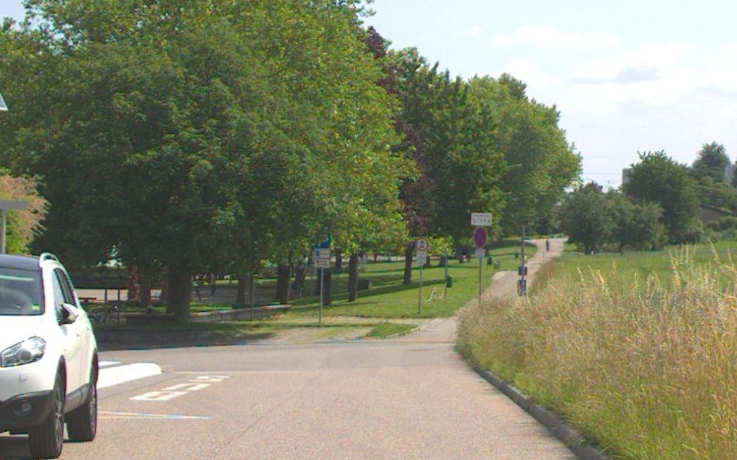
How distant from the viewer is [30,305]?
22657mm

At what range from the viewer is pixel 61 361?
22.0 meters

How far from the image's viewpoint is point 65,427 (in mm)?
22273

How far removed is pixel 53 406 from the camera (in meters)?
22.0

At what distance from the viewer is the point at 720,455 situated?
16.1 m

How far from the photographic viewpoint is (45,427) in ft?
72.6
